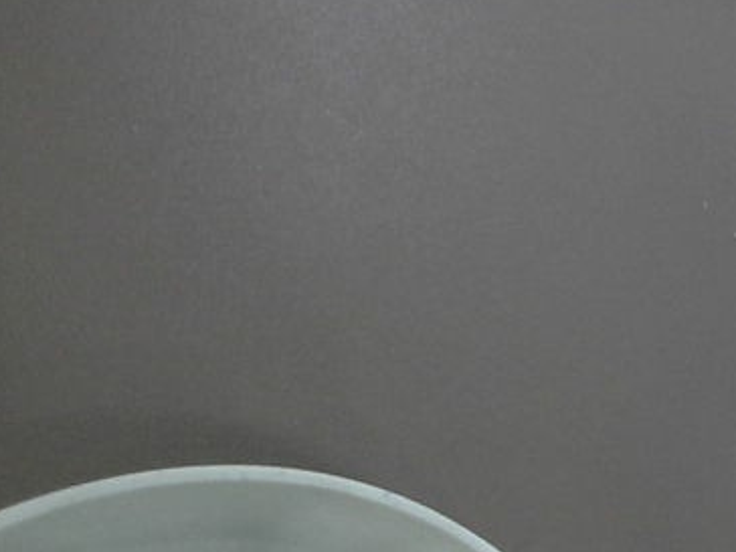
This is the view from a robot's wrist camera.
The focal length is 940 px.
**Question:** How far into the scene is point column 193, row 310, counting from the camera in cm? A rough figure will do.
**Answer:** 21

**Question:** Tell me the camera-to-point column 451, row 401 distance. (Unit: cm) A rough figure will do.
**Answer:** 23

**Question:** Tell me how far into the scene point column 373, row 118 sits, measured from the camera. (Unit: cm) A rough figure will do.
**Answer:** 24

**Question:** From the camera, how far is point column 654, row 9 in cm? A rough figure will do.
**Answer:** 29

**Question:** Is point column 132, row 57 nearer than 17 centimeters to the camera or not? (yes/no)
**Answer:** no

